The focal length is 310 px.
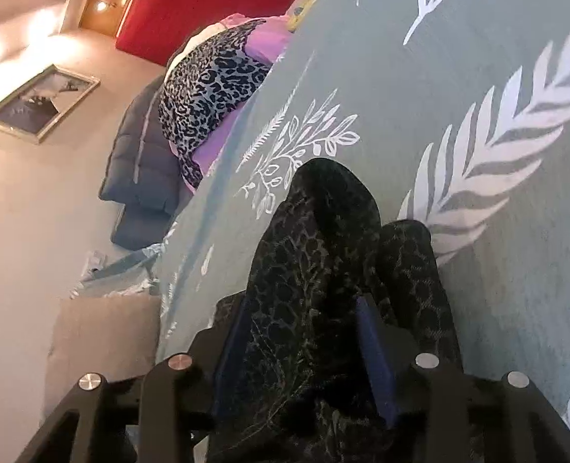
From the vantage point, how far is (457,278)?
0.154 meters

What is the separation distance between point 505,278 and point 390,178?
0.455 ft

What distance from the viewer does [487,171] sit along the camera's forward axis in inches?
6.17

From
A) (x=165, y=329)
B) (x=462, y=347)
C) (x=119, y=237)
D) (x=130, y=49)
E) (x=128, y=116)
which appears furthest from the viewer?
(x=130, y=49)

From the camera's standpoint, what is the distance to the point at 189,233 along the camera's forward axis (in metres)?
0.809

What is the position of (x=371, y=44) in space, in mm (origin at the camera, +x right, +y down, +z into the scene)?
(110, -245, 344)

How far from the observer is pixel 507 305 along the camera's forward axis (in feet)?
0.390

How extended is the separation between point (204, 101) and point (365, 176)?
950mm

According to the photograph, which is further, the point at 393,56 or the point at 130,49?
the point at 130,49

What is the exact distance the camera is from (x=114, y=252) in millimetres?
1422

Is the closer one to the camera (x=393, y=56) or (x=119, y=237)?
(x=393, y=56)

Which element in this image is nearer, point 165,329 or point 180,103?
point 165,329

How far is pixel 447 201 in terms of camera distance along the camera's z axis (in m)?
0.182

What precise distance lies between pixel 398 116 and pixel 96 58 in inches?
140.69

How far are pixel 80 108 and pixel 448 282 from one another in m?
2.651

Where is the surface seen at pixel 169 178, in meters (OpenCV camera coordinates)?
(-0.632, -0.290, 1.612)

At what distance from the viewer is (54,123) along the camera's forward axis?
65.04 inches

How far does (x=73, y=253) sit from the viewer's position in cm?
128.3

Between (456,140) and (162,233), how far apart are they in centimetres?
150.5

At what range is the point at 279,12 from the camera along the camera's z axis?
264.5 centimetres

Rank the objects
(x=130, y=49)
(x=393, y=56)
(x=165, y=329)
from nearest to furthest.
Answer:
(x=393, y=56)
(x=165, y=329)
(x=130, y=49)

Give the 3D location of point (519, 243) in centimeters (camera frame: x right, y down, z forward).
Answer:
(11.7, 0.7, 12.3)

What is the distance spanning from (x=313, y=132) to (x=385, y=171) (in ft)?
0.622
